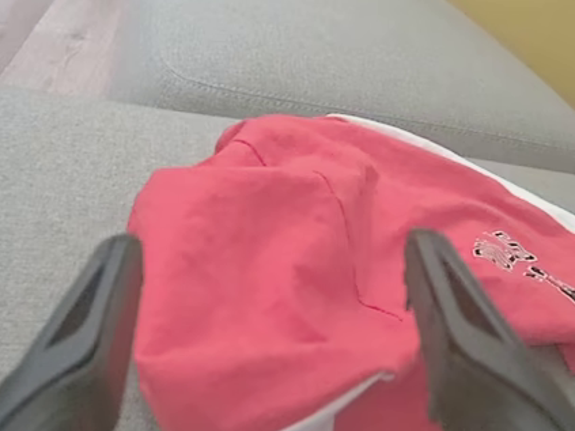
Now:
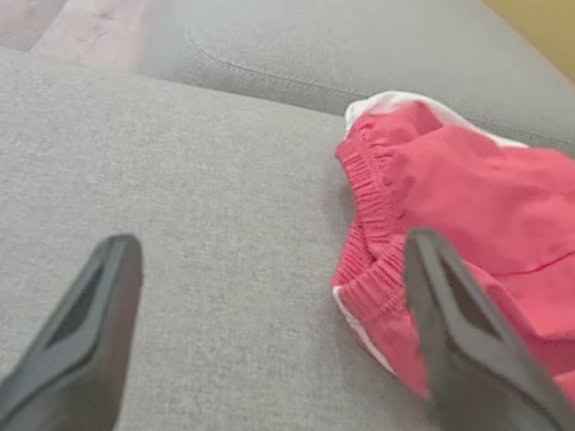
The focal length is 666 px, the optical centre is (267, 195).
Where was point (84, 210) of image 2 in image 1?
[48, 251]
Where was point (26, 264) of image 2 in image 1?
out of view
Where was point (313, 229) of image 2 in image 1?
hidden
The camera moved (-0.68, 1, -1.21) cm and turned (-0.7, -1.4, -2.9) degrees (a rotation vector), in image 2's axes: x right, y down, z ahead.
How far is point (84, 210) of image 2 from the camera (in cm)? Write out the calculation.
Match in image 1: (48, 251)
Lens distortion: small
Corrected for the turn = (48, 251) rotated by (0.7, 1.4, 2.9) degrees = (64, 232)
Shift in y = 232 - 210 = 22 px
Pixels from centre = 232 - 195 = 37 px
Depth = (focal length × move down - pixels from centre × move ahead) / shift = (666 × 1 - 37 × (-1.21)) / 22 = (666 - (-44.77)) / 22 = 710.77 / 22 = 32.3 cm
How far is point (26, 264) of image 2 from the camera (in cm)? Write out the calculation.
Match in image 1: out of view, so can't triangulate
Estimated depth ≈ 28.2 cm
